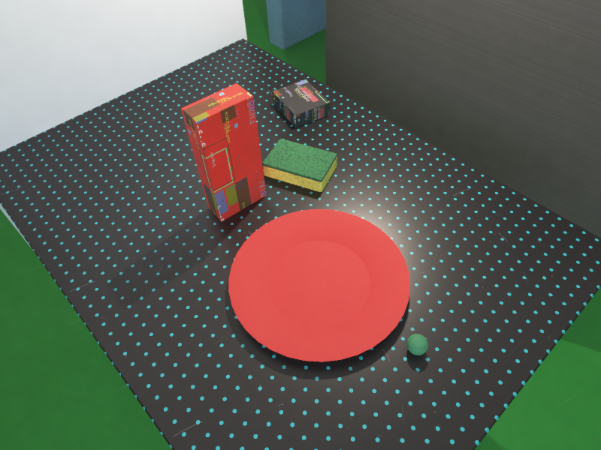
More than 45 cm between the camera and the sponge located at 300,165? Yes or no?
yes
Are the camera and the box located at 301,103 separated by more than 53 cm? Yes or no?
yes
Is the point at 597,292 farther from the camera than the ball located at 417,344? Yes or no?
yes
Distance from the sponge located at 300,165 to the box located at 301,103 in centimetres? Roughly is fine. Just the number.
17
